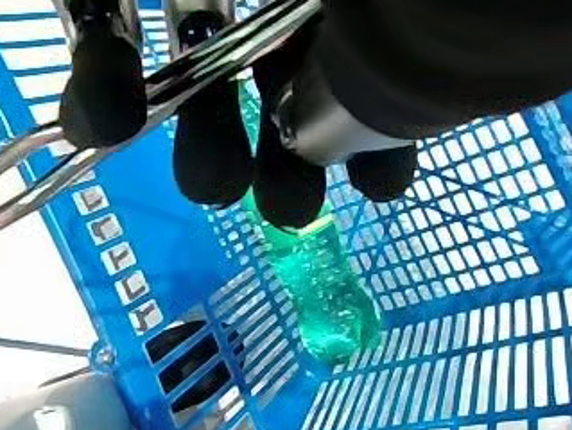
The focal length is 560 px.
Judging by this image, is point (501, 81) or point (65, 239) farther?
point (65, 239)

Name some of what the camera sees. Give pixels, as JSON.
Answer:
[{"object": "green bottle", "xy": [321, 285]}]

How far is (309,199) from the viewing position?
0.420ft

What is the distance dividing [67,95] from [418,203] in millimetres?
365

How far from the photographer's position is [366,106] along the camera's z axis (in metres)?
0.08

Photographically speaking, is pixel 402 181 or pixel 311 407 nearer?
pixel 402 181

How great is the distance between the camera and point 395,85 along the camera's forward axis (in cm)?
7.5

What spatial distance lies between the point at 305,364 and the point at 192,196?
0.35m

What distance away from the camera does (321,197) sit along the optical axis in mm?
131

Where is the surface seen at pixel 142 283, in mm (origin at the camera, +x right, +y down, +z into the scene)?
(-90, 44, 345)

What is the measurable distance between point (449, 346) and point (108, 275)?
0.24 metres

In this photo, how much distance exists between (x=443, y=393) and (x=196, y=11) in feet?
1.00

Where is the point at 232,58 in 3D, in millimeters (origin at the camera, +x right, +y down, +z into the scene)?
(-11, -33, 115)

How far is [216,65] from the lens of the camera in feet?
0.38

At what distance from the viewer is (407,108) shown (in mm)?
79

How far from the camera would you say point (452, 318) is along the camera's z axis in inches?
17.43

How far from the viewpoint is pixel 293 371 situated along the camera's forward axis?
43.8cm
